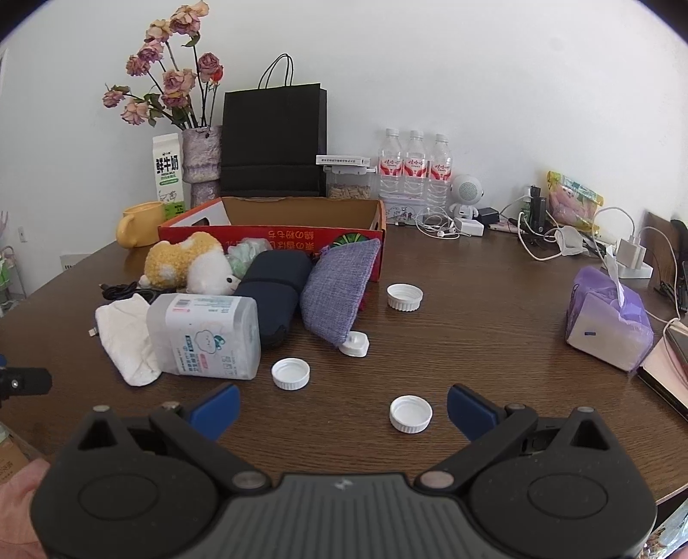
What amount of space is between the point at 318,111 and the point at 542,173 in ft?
2.049

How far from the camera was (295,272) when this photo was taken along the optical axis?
33.7cm

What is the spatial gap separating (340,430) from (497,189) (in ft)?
2.644

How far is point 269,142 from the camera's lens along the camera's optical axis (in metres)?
0.668

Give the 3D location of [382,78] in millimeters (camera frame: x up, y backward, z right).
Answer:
(592, -656, 97)

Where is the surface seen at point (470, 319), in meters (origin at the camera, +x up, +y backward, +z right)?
(-0.010, -0.348, 0.144)

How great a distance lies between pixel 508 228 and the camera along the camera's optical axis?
741 mm

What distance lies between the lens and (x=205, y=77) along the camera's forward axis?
534 mm

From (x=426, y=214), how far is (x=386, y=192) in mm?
113

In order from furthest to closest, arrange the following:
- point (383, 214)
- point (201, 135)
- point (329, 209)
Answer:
point (201, 135), point (329, 209), point (383, 214)

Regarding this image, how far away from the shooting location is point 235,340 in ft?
0.730

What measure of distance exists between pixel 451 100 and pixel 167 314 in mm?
816

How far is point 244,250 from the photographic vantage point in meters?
0.369

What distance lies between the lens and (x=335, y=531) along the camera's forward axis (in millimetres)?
43

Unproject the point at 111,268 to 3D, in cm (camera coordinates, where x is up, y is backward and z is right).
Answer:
(7.4, -45.8, -41.7)

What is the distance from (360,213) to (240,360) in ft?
1.450

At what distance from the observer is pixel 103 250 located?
54.9 cm

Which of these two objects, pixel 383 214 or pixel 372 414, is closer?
pixel 372 414

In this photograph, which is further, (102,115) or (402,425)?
(102,115)

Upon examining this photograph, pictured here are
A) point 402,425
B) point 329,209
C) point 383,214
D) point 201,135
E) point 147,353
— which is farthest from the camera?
point 201,135

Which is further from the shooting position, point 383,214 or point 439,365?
point 383,214

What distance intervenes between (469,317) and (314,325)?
0.596 feet

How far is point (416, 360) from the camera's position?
0.928ft
